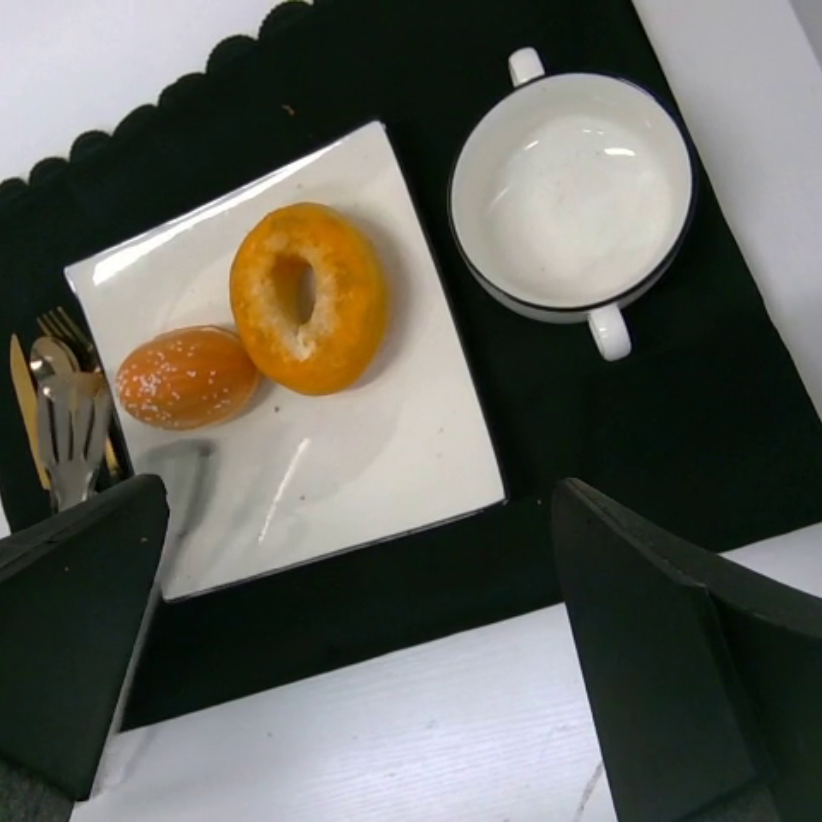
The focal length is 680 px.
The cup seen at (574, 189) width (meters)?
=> About 0.106 meters, judging by the image.
